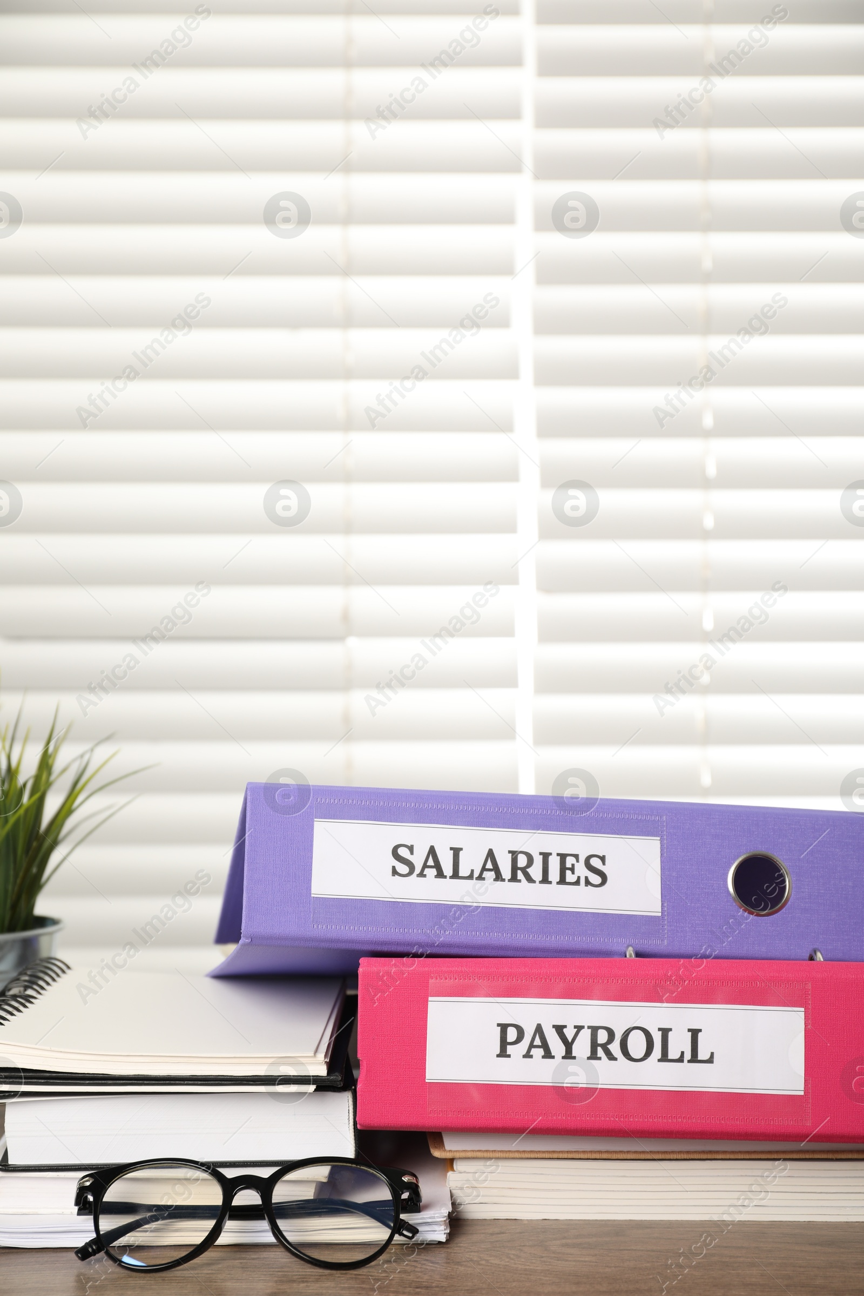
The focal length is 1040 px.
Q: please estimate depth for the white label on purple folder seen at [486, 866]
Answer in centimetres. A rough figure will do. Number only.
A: 46
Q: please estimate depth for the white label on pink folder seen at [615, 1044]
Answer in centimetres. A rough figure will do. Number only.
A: 43
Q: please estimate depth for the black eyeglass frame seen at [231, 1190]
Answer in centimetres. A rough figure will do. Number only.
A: 42
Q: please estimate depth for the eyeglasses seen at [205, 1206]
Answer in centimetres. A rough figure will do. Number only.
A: 43
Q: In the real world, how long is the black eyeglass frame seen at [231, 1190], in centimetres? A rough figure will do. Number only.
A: 14
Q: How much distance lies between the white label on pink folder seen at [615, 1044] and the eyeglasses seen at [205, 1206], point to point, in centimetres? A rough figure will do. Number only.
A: 18
